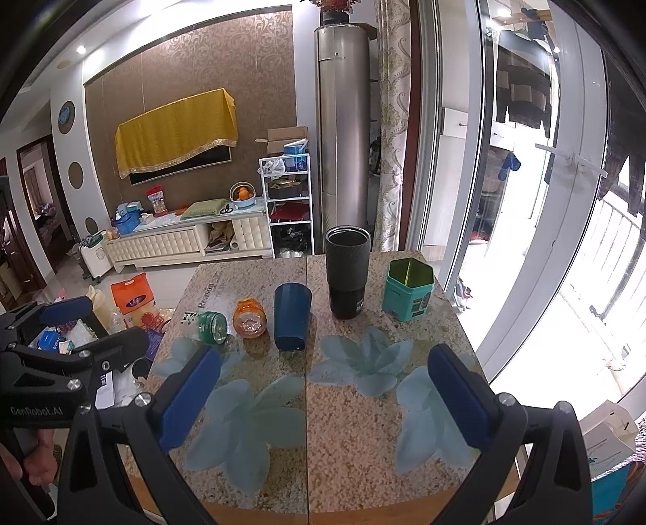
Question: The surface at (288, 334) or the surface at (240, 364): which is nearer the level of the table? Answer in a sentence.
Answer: It's the surface at (240, 364).

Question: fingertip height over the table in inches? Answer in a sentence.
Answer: The tips are 10.5 inches up.

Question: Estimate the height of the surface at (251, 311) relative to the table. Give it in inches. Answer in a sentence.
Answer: It's 2.4 inches up.

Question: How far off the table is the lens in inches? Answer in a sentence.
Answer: It's 14.8 inches up.

